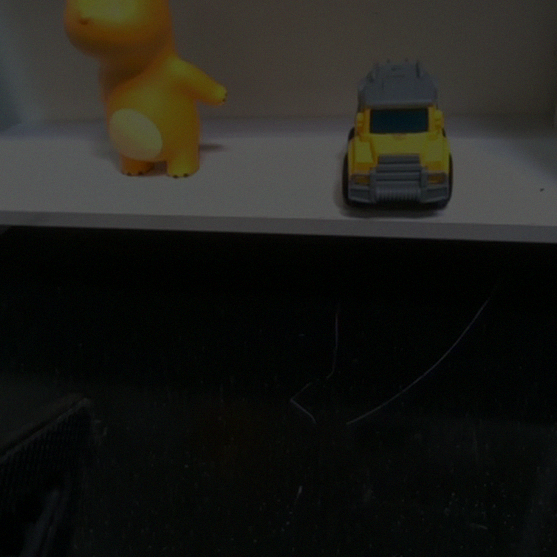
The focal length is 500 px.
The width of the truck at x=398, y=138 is 2.1 inches.
